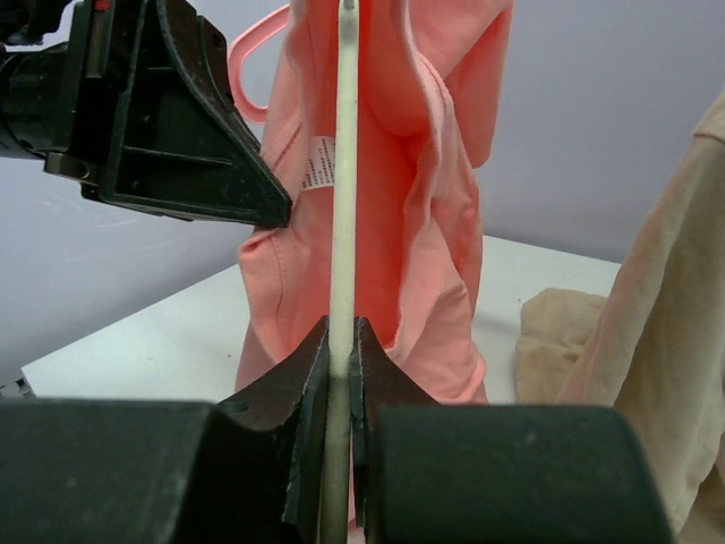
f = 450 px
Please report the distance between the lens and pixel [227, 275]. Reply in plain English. The camera sees pixel [227, 275] at a depth of 32.8 inches.
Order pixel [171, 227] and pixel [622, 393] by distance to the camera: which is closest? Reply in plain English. Looking at pixel [171, 227] and pixel [622, 393], the camera sits closer to pixel [622, 393].
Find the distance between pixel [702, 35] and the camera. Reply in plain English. The photo places pixel [702, 35] at a depth of 20.2 inches.
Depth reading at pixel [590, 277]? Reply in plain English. In camera coordinates, pixel [590, 277] has a depth of 25.8 inches.
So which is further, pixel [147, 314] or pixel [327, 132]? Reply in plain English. Of pixel [147, 314] and pixel [327, 132], the one farther from the camera is pixel [147, 314].
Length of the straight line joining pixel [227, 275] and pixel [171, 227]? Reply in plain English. Measured in 3D, the distance from pixel [227, 275] to pixel [171, 227] is 5.1 inches.
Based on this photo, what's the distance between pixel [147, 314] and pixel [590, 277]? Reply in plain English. As the crow flies, pixel [147, 314] to pixel [590, 277] is 27.8 inches.
